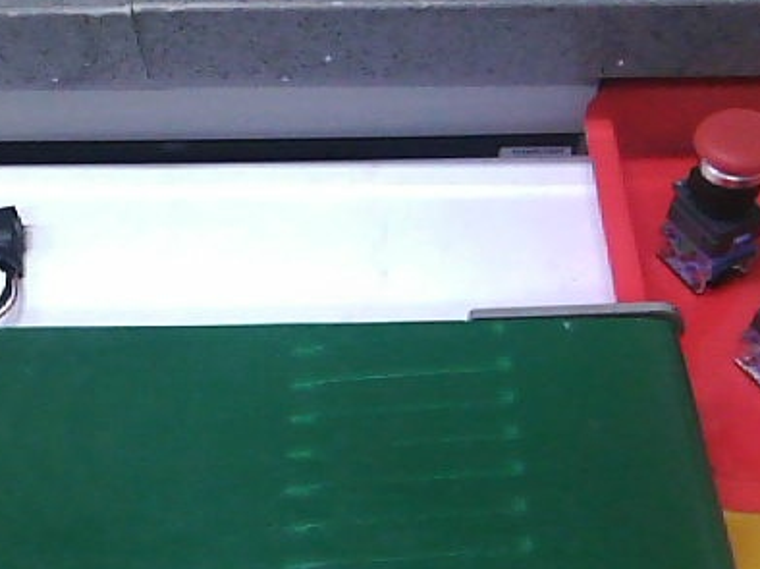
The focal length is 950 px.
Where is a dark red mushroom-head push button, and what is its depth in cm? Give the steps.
Location: (716, 218)
Edges: (695, 289), (748, 110)
Size in the image = sqrt((748 - 695)**2 + (289 - 110)**2) = 187 px
True size ~ 8.0 cm
Depth = focal length * true size / size in the image = 950 * 8.0 / 187 = 40.6 cm
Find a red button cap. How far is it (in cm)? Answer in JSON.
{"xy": [741, 141], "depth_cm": 39.2}
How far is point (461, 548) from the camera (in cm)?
30.5
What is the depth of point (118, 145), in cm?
52.7
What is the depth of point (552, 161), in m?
0.510
